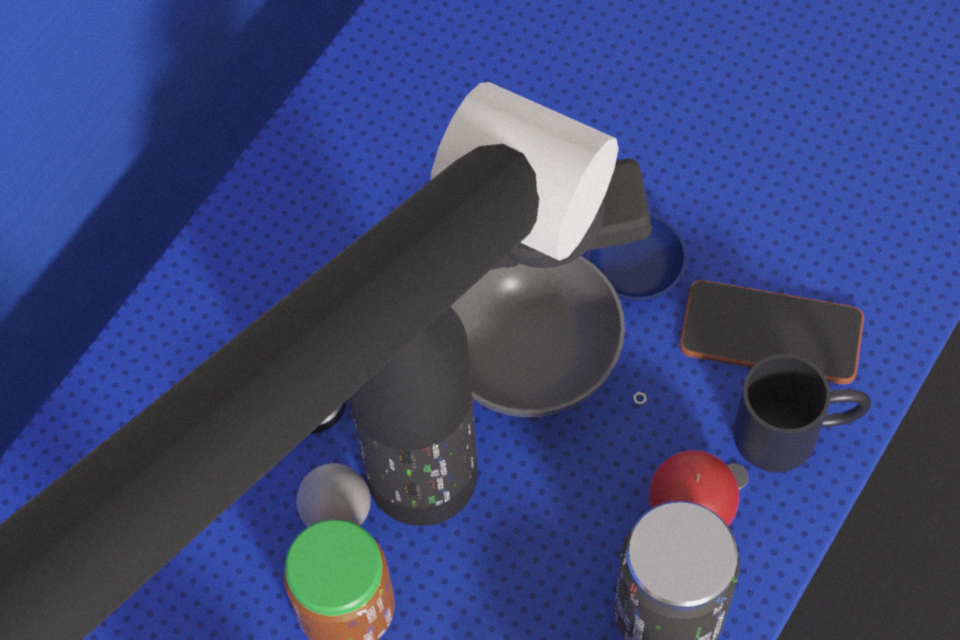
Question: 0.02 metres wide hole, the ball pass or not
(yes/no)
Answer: no

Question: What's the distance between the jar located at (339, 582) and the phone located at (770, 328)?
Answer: 0.42 metres

